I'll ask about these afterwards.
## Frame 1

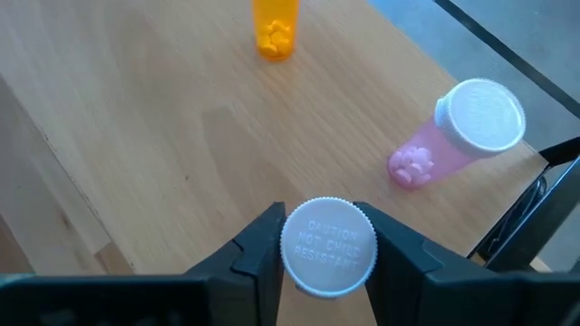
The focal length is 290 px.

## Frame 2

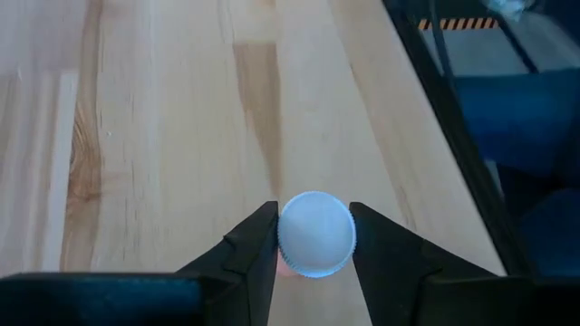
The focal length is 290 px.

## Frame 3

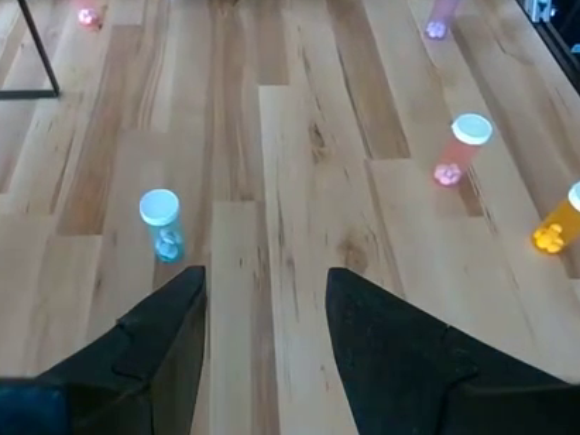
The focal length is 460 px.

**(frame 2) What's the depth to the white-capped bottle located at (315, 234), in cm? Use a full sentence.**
In camera coordinates, the white-capped bottle located at (315, 234) has a depth of 9.0 centimeters.

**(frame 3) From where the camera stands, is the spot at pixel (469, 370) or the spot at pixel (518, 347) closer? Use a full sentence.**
Looking at the spot at pixel (469, 370) and the spot at pixel (518, 347), the camera sits closer to the spot at pixel (469, 370).

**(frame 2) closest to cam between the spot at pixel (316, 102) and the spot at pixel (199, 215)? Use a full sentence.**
Between the spot at pixel (316, 102) and the spot at pixel (199, 215), the lens is nearest to the spot at pixel (199, 215).

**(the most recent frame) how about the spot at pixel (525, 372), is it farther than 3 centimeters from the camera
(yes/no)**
yes

